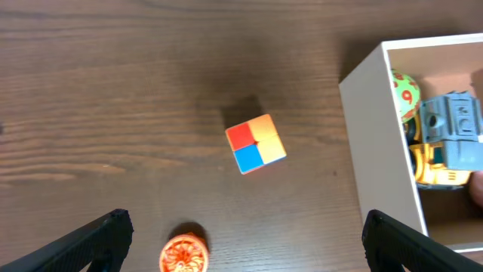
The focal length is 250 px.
To nest the colour cube at (253, 139) onto the green numbered ball, which horizontal direction must the colour cube at (253, 139) move as the camera sees it: left or right?
=> right
For a person standing opposite the camera and facing it, which side of the green numbered ball is the orange round toy on from their point of view, right or left?
=> right
For the orange round toy to stay on its side of the gripper but get farther away, must it move right or left in the camera's view?
=> left
